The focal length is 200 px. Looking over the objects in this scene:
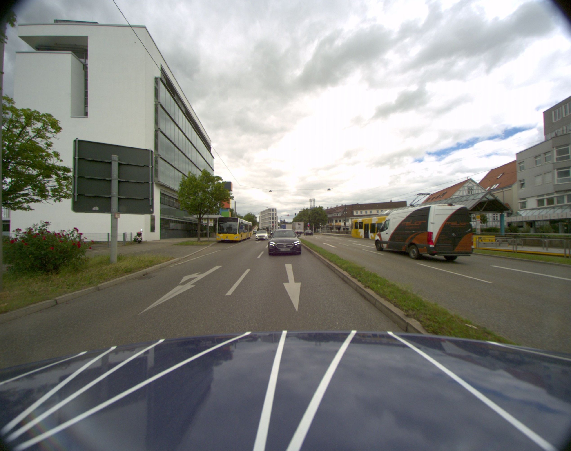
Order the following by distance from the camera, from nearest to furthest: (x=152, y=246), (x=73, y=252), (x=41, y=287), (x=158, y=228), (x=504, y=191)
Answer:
(x=41, y=287)
(x=73, y=252)
(x=152, y=246)
(x=158, y=228)
(x=504, y=191)

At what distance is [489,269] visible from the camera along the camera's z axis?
838 centimetres

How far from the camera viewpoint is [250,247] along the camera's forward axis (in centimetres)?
1802

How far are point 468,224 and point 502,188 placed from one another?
5325 centimetres

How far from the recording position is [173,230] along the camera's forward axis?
1164 inches

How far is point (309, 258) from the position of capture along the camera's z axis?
36.2ft

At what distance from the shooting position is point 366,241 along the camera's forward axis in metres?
25.1

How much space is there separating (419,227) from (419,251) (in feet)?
3.72

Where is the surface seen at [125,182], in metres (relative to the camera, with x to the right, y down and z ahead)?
(-7.06, -1.89, 9.04)

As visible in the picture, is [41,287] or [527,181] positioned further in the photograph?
[527,181]

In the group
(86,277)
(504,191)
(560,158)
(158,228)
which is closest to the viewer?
(86,277)

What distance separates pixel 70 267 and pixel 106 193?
3374 millimetres

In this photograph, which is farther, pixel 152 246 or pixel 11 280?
pixel 152 246

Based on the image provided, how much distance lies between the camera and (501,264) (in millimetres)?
9748

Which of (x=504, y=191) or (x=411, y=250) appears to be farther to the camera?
(x=504, y=191)

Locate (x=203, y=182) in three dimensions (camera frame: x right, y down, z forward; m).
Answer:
(-8.68, -4.47, 21.60)

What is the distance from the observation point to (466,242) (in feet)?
25.8

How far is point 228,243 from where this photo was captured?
948 inches

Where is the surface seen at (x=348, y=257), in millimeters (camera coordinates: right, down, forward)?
(3444, 1765, 11224)

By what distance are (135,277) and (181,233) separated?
2774cm

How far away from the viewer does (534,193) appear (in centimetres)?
3069

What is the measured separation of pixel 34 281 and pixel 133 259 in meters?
4.44

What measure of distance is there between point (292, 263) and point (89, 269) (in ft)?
26.6
